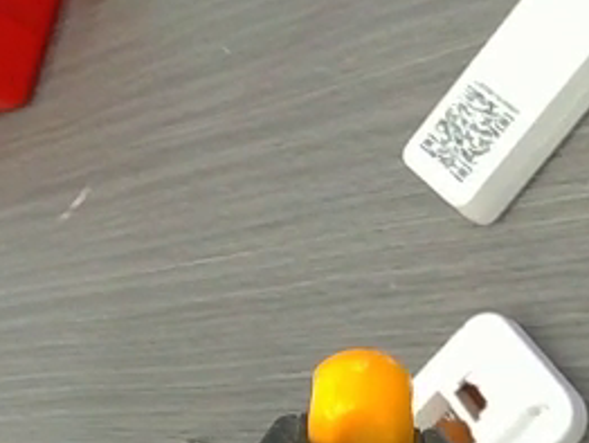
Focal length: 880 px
How much distance separates the camera from the spot at pixel (479,225) in centimeters? Round it. Digits only.
29
Is the spot at pixel (385,93) nearer the camera than the spot at pixel (500,234), or is it the reverse?
spot at pixel (500,234)
Tell me the distance from the viewpoint to the spot at pixel (394,225). In centimeters, please. Round it. Digits only.
31
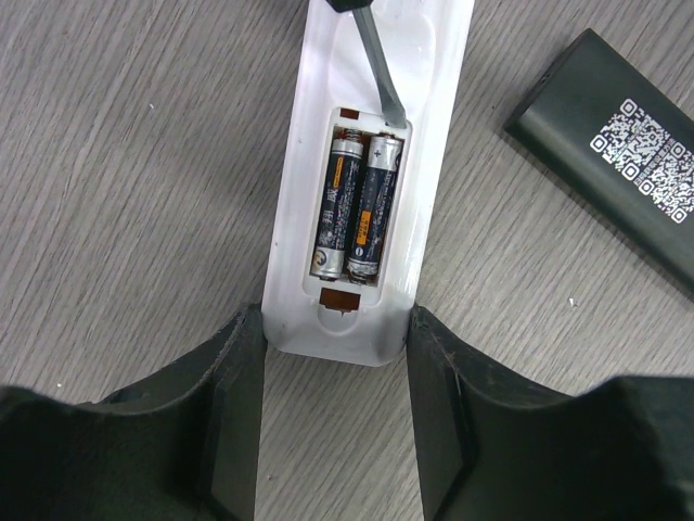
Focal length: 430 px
How much distance separates the camera from the spot at pixel (351,164) in centimeters? Round it. Digits only.
13
Tell me the distance from the viewpoint to the spot at pixel (550,221). In centimeters, please. Round it. Digits only.
15
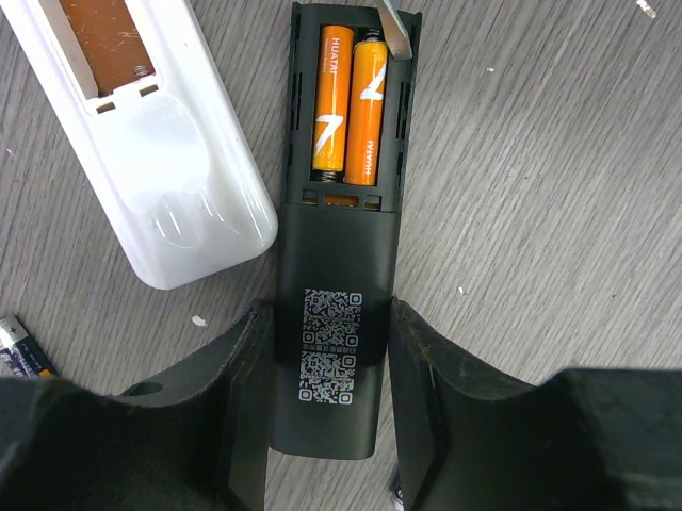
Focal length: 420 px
How much distance separates the camera from the spot at pixel (407,478) in centimeters? Round it. Digits only.
9
Tell me the distance from the viewpoint to the spot at pixel (611,42). In centimeters, please. Round it. Digits only.
14
